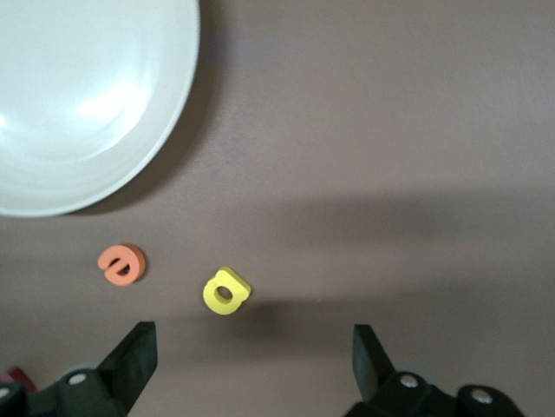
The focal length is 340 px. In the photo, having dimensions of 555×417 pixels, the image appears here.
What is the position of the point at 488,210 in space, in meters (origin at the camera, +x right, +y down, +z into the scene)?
(0.122, 0.000, 0.195)

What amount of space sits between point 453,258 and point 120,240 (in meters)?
0.206

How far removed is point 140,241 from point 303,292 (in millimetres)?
107

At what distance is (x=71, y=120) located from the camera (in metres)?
0.201

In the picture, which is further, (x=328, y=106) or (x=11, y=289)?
(x=11, y=289)

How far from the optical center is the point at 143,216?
210 mm

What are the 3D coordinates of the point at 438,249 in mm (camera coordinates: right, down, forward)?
(95, 24, 199)

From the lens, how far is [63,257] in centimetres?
21.7

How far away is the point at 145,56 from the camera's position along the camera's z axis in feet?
0.624

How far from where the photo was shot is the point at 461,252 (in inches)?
7.83

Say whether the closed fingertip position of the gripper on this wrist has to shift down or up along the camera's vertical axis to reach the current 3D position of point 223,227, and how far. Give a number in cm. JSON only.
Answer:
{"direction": "up", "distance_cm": 4.9}

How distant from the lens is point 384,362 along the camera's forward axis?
11.6cm

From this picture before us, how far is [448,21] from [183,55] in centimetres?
14.7

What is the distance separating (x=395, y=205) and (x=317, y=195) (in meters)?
0.046

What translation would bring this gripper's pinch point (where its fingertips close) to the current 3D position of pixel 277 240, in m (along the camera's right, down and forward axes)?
(0.010, -0.041, 0.042)

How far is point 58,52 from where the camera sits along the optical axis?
19.7 cm

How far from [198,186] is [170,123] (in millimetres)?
44

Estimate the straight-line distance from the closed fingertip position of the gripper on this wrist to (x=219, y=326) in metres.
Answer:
0.060

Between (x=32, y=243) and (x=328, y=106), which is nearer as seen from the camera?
(x=328, y=106)

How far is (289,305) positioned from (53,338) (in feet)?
0.530

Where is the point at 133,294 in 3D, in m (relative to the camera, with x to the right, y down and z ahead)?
(-0.094, 0.054, 0.216)

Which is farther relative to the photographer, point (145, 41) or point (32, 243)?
point (32, 243)

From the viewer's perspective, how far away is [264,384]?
0.217 meters

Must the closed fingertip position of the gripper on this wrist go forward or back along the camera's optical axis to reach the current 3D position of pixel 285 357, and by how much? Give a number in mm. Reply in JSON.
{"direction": "forward", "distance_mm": 50}

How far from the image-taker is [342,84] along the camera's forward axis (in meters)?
0.192
